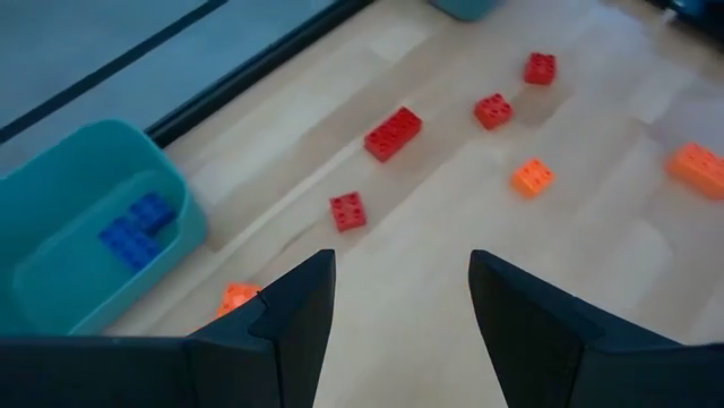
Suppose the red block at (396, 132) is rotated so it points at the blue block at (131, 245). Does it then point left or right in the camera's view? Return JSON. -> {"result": "left"}
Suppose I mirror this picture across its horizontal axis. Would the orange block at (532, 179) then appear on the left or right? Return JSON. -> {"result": "right"}
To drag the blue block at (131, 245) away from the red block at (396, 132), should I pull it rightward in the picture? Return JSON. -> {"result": "no"}
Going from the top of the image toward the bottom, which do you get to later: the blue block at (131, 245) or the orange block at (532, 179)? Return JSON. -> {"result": "the blue block"}
